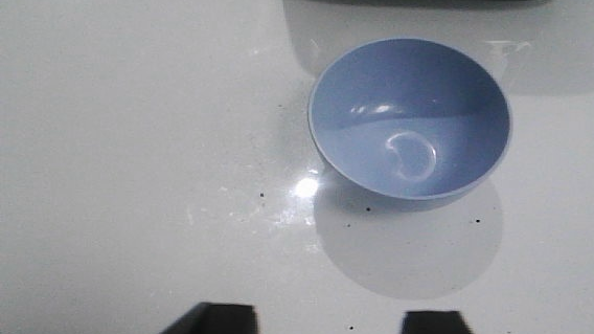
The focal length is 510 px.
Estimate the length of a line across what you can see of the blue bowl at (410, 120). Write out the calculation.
Physical span ≈ 13.2 cm
Edges: (315, 87), (503, 150)
Apparent span = sqrt((503 - 315)^2 + (150 - 87)^2) = 198 px
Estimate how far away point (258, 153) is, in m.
0.392
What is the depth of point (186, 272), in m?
0.346
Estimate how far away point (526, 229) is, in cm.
36.5
